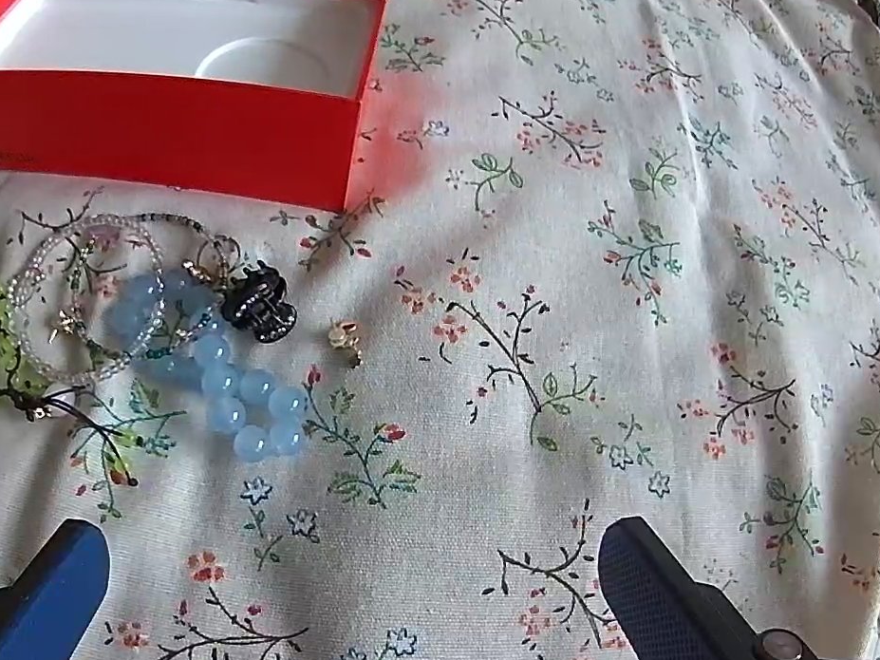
Would lifting the black clip straight up in the picture leave it on the left side of the image?
=> yes
If this photo were rotated a quarter turn anticlockwise, which part would the black clip end up in, bottom or top?
=> bottom
